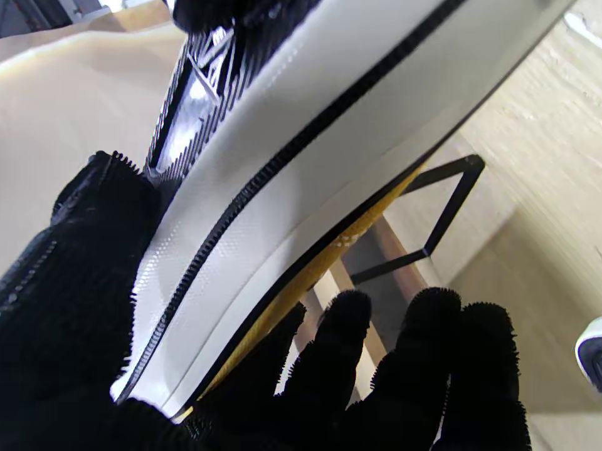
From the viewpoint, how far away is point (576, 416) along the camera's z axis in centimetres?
30.3

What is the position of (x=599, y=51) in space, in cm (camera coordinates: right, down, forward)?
(15.7, -9.2, 19.7)

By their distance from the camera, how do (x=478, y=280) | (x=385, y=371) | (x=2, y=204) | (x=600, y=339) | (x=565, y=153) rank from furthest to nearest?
(x=2, y=204) > (x=478, y=280) > (x=565, y=153) > (x=600, y=339) > (x=385, y=371)

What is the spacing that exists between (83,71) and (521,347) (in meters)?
0.939

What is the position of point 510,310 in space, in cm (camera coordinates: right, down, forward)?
(20.1, 8.3, 34.6)

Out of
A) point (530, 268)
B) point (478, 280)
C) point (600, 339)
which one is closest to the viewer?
point (600, 339)

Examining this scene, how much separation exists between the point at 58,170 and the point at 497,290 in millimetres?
756

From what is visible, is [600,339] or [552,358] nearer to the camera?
[600,339]

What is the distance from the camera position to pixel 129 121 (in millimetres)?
704

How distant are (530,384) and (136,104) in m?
0.809

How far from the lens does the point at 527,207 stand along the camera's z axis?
28.4 cm

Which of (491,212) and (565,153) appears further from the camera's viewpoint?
(491,212)

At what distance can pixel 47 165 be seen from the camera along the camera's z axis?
648 mm

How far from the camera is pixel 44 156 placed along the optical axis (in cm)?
65.7

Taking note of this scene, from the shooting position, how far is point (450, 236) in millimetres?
406

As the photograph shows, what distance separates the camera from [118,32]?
77.3 centimetres

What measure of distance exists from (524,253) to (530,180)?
0.067 m

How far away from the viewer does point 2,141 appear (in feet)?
2.193

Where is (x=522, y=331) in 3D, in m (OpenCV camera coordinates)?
(0.209, 0.101, 0.340)

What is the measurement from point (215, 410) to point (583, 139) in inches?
9.98

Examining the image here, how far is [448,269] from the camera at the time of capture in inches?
17.27

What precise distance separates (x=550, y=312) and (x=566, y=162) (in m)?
0.132

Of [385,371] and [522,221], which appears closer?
[385,371]
